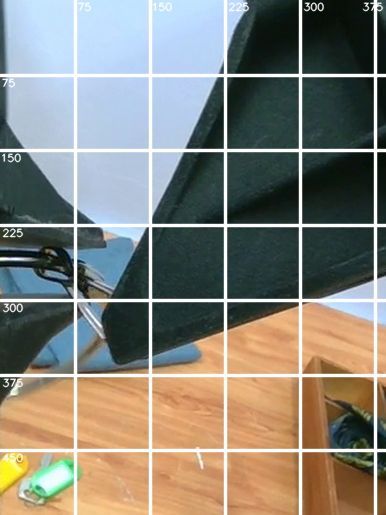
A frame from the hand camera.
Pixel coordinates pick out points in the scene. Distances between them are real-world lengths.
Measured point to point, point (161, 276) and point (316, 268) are 3 cm apart.
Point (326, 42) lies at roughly 11 cm from the camera.
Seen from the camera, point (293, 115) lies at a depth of 11 cm.
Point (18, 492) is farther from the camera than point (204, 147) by 27 cm.
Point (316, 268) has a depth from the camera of 11 cm.
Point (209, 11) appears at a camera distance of 72 cm.
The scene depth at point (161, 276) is 11 cm.
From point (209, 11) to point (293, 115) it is 68 cm.
